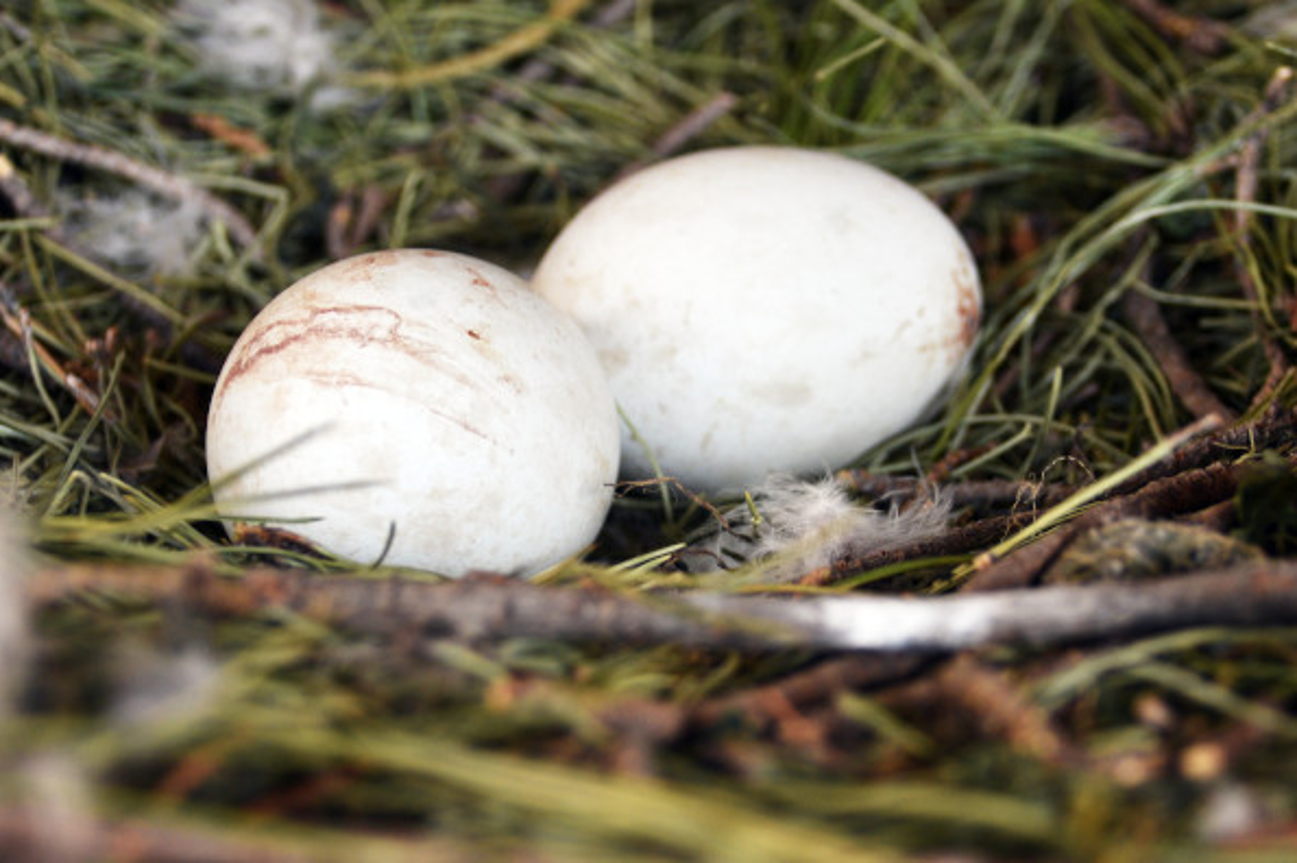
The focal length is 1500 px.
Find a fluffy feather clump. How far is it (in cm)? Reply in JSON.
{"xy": [805, 530], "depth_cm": 22.5}
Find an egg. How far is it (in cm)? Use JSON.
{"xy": [764, 308], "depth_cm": 24.2}
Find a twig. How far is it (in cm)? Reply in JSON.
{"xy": [1162, 469], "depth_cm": 23.1}
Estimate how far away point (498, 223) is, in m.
0.31
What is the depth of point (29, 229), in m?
0.28
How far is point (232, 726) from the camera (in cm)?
16.3
